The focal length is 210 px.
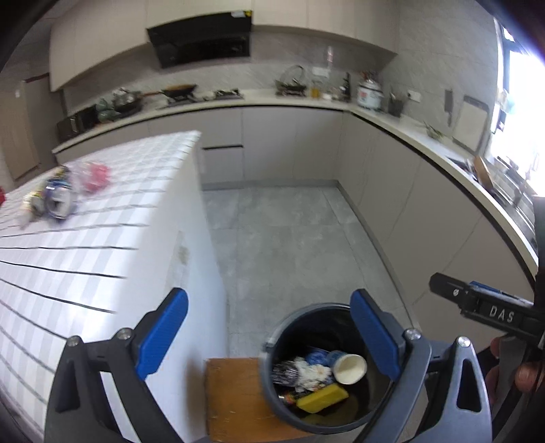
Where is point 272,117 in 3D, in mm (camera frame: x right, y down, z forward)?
(48, -904, 1469)

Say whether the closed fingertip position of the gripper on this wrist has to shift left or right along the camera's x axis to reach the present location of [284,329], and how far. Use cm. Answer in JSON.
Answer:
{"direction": "right", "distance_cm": 3.2}

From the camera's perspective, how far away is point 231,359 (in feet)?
1.620

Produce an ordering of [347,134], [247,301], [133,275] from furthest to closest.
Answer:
[347,134]
[247,301]
[133,275]

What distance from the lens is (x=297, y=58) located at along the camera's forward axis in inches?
59.55

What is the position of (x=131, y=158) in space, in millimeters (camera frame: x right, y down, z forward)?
(-321, -177, 400)

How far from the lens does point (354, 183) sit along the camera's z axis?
155.6 centimetres

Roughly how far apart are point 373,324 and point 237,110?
166.7 cm

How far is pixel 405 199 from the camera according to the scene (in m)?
0.982

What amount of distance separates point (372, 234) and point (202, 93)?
203.6cm

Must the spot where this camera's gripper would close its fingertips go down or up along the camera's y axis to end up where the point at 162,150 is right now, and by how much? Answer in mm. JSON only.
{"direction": "up", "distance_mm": 226}

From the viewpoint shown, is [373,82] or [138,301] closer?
[138,301]

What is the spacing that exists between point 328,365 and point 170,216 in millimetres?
465

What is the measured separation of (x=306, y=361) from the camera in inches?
17.23

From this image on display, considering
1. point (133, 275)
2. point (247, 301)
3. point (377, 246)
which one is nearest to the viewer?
point (133, 275)

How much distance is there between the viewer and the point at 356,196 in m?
1.577

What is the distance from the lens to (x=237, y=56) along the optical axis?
1427mm

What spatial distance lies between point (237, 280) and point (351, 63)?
7.691 ft

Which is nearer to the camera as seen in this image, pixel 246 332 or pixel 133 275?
pixel 133 275

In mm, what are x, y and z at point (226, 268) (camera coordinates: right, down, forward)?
(-252, 222, 1267)

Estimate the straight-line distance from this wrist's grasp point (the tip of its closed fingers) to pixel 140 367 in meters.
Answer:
0.090

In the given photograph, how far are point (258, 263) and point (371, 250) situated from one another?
82.5cm

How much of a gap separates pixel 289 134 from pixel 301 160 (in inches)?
10.99

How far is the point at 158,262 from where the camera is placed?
263mm

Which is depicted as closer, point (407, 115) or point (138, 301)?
point (138, 301)

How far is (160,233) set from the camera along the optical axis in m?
0.273

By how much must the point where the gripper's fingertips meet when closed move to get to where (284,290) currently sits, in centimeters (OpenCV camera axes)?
(10.5, 29.6, 103.3)
